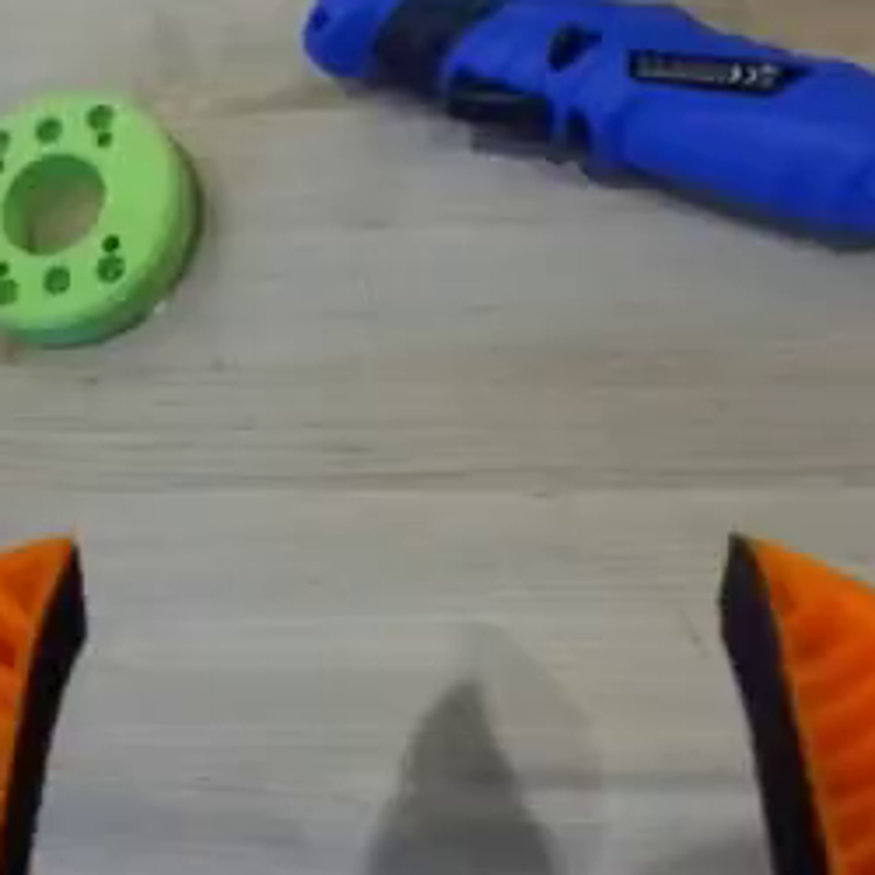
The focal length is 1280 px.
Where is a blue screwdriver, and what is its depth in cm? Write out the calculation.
Position in the image: (778, 134)
Edge pixels: (651, 175), (696, 20)
Size in the image = √((696 − 651)² + (175 − 20)²) = 161 px
Actual size ≈ 4.7 cm
Distance = focal length × actual size ÷ size in the image = 1280 × 4.7 ÷ 161 = 37.4 cm
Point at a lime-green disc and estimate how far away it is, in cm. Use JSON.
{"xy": [71, 194], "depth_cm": 45.0}
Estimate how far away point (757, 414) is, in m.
0.386
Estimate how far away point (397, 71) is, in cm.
41.4
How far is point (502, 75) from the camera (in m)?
0.392
